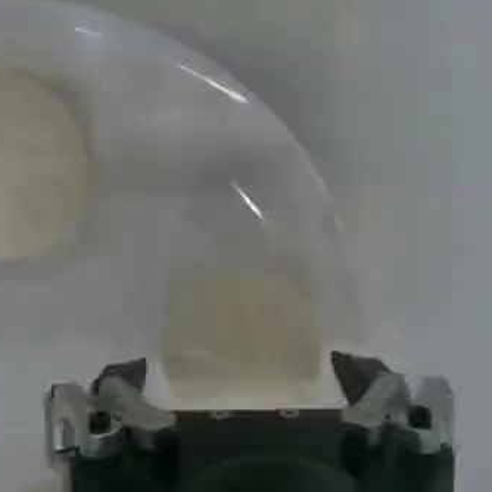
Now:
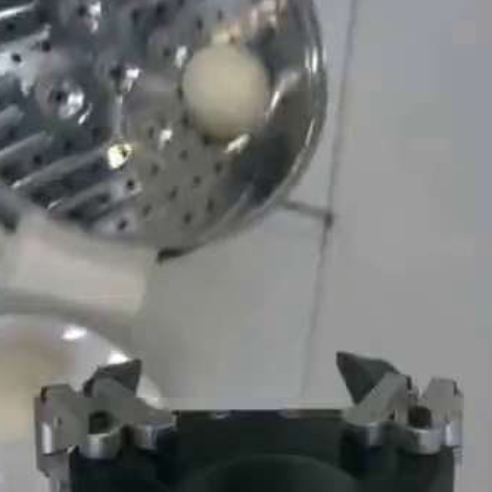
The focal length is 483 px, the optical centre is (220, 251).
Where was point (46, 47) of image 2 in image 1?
out of view
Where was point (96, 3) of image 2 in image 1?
out of view
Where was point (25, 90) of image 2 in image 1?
out of view
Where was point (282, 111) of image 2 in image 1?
out of view
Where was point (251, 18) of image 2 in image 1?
out of view
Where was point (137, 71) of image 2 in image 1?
out of view
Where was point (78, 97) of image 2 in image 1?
out of view
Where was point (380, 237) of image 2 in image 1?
out of view
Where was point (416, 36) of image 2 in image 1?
out of view
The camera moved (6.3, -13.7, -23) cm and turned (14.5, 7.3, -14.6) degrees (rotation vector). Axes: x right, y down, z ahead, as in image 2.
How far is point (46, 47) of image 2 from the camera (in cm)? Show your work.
Same point in image 1: out of view, so can't triangulate
Estimated depth ≈ 34.7 cm
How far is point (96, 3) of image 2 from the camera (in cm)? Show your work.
Same point in image 1: out of view, so can't triangulate
Estimated depth ≈ 37.0 cm
